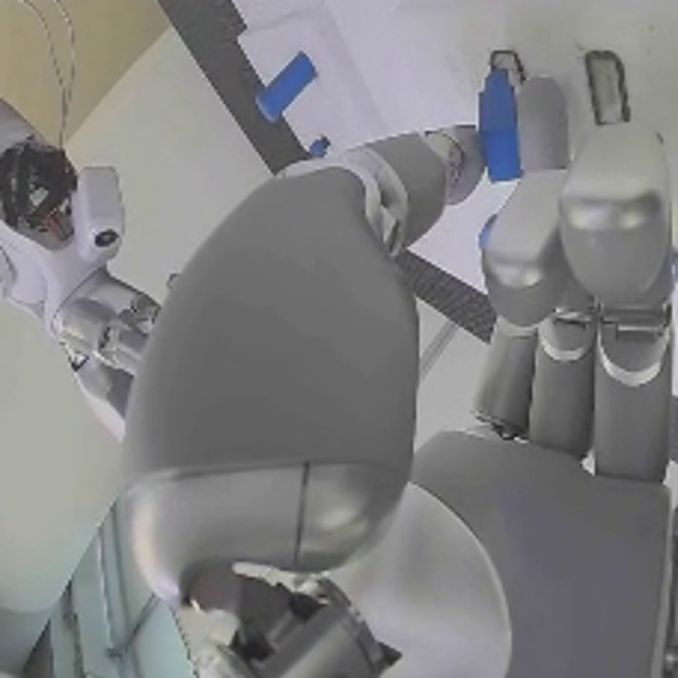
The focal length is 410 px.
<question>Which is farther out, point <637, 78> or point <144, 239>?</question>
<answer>point <144, 239></answer>
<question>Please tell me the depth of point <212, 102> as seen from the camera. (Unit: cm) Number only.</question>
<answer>140.8</answer>
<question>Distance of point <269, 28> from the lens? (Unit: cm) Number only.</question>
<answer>23.6</answer>
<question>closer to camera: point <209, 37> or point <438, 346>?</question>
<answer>point <209, 37></answer>
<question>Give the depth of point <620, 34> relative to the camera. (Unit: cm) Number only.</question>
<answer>7.1</answer>
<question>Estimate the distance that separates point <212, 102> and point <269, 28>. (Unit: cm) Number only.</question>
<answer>135.8</answer>
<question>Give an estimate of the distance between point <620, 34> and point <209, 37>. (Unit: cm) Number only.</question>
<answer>48.1</answer>
